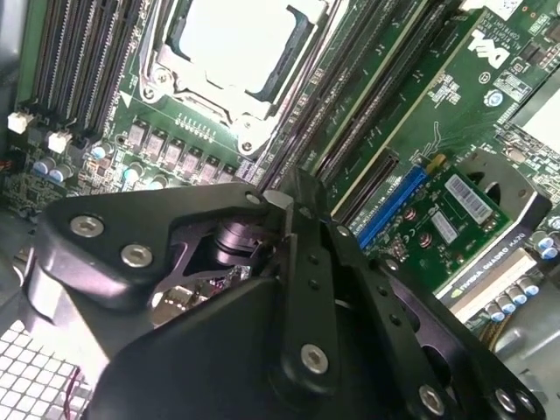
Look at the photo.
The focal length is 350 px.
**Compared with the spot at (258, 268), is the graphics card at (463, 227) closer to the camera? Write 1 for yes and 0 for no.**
0

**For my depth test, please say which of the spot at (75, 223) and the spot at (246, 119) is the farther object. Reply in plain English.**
The spot at (246, 119) is further away.

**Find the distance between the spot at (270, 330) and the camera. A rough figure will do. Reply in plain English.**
73 millimetres.

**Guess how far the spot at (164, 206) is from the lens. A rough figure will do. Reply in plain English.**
It's about 92 millimetres away.

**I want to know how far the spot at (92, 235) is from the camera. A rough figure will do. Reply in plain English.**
Somewhere near 71 millimetres.

